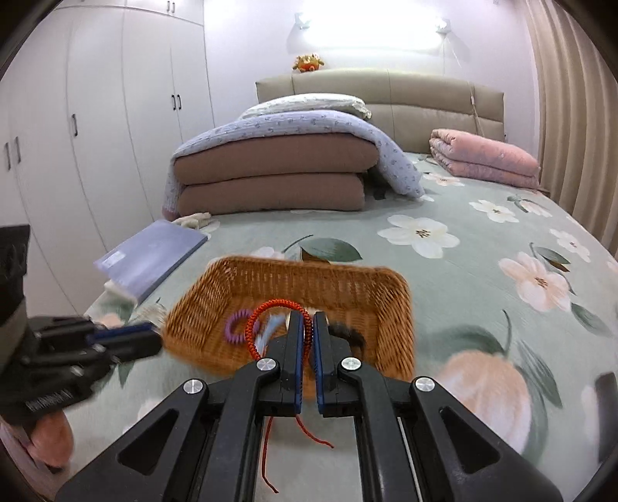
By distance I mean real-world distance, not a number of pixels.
From the spot at (437,197) to the spot at (376,361) it is 25.9 in.
The range from the camera to the spot at (401,312) is 9.5 in.
Of the spot at (404,292) and the spot at (236,171), the camera is closer to the spot at (404,292).
